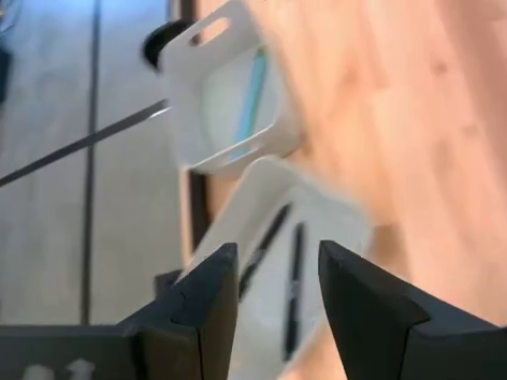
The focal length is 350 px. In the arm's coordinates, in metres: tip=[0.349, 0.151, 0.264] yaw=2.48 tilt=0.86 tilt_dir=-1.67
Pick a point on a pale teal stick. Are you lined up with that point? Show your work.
Pale teal stick: pixel (251, 98)
Where the gripper would land if lowered vertically: (405, 299)
Gap right in the image ≈ -0.144 m
Gap up in the image ≈ 0.254 m
Image right, in the arm's axes = (cos(yaw), sin(yaw)) = (cos(2.48), sin(2.48)) = (-0.789, 0.614)
Image up, in the arm's axes = (-sin(yaw), cos(yaw)) = (-0.614, -0.789)
Move = gap right × image right + gap up × image up = -0.144 × (-0.789, 0.614) + 0.254 × (-0.614, -0.789) = (-0.042, -0.289) m
New position = tip + move = (0.349, 0.151) + (-0.042, -0.289) = (0.307, -0.138) m
Length of the move = √((-0.042)² + (-0.289)²) = 0.292 m
Lined up (within 0.02 m)? 0.292 ≥ 0.02, so no
